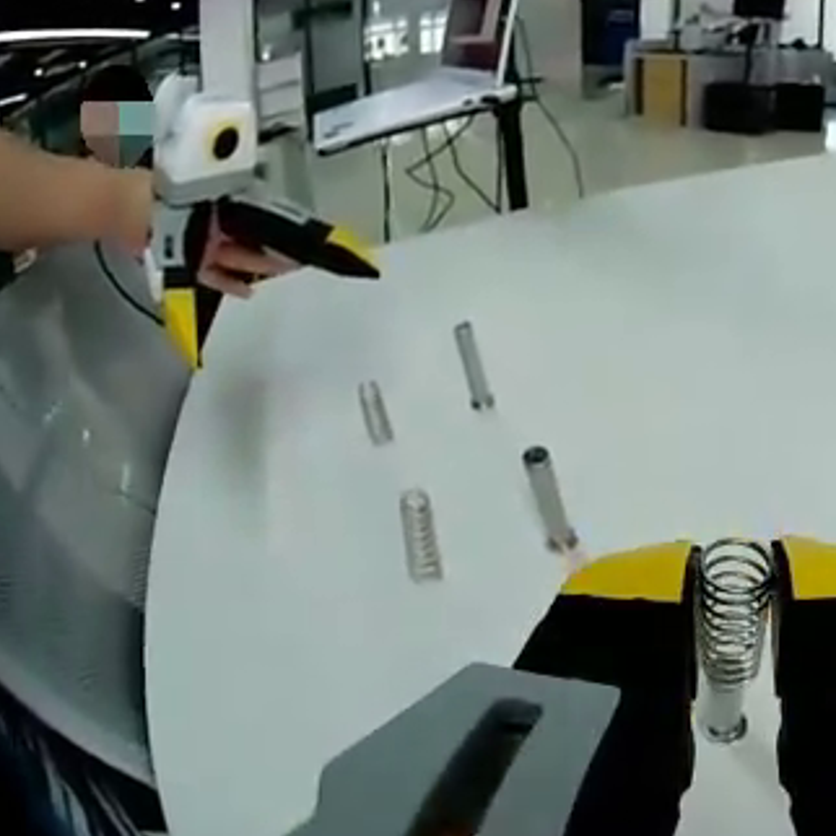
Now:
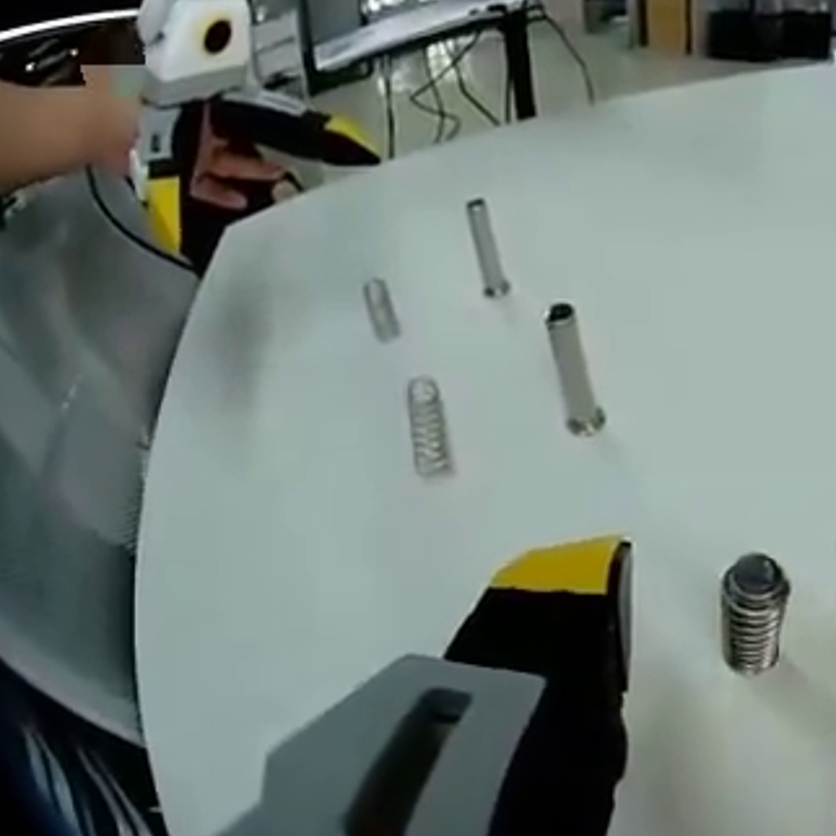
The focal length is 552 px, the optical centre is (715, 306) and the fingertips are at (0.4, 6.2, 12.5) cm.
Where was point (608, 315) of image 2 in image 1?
[585, 437]
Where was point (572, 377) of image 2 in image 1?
[549, 507]
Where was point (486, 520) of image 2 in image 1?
[471, 622]
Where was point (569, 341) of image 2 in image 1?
[546, 480]
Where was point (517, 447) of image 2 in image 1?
[500, 559]
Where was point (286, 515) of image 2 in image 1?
[290, 602]
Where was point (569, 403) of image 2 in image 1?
[547, 525]
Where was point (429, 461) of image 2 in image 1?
[421, 566]
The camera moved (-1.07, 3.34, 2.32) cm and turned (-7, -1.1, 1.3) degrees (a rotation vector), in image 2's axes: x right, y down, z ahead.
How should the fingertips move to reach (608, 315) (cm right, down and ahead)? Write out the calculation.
Match in image 1: (585, 437)
Lens distortion: too large to triangulate
Depth: about 28.8 cm
Right of the camera = (x - centre x) * depth / focal length = (608 - 715) * 28.8 / 552 = -5.6 cm
Down from the camera = (y - centre y) * depth / focal length = (315 - 306) * 28.8 / 552 = 0.5 cm
Offset = (right, down, depth) - fingertips = (-5.6, 0.5, 28.8) - (0.4, 6.2, 12.5) = (-6.0, -5.7, 16.3) cm
Between the fingers? no
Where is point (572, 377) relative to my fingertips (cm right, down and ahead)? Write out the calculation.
Match in image 1: (549, 507)
Lens distortion: too large to triangulate
Depth: about 20.5 cm
Right of the camera: about -5.5 cm
Down from the camera: about 2.7 cm
Offset = (right, down, depth) - fingertips = (-5.5, 2.7, 20.5) - (0.4, 6.2, 12.5) = (-5.9, -3.5, 8.0) cm
Between the fingers? no
